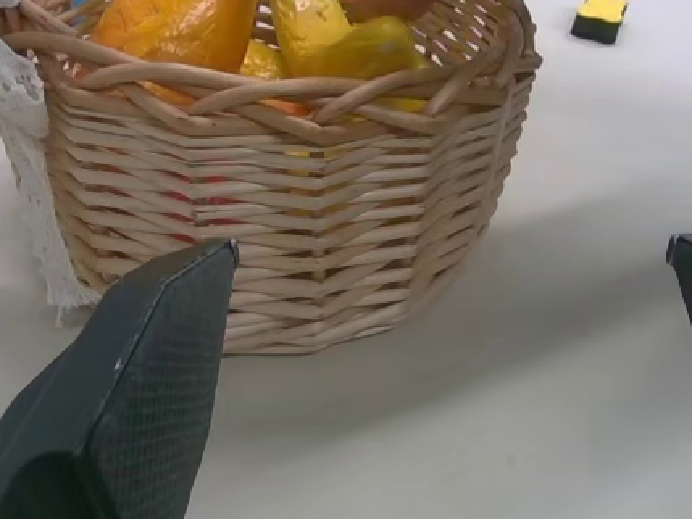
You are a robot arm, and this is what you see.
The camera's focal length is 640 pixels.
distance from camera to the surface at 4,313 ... 23 centimetres.
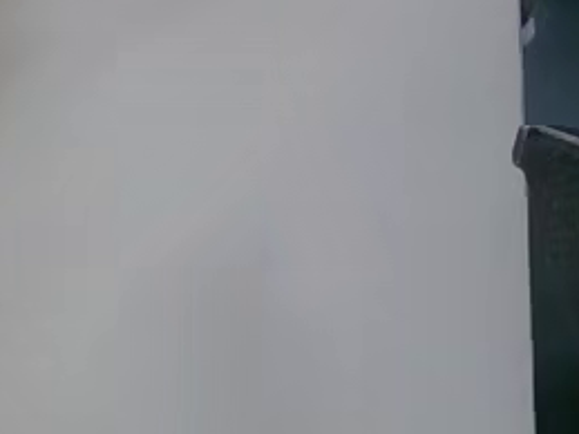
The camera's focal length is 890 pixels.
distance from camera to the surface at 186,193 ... 20 centimetres.
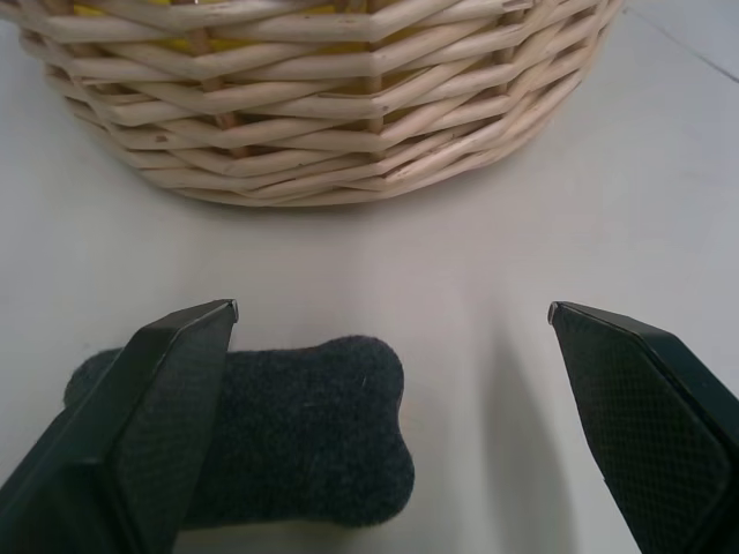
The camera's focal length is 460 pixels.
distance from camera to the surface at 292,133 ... 11 centimetres.
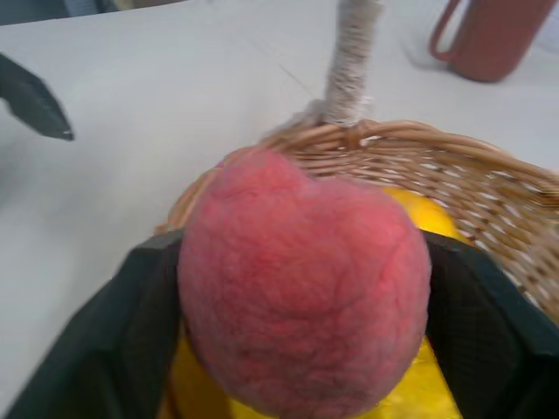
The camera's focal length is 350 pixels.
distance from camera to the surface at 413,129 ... 19 centimetres.
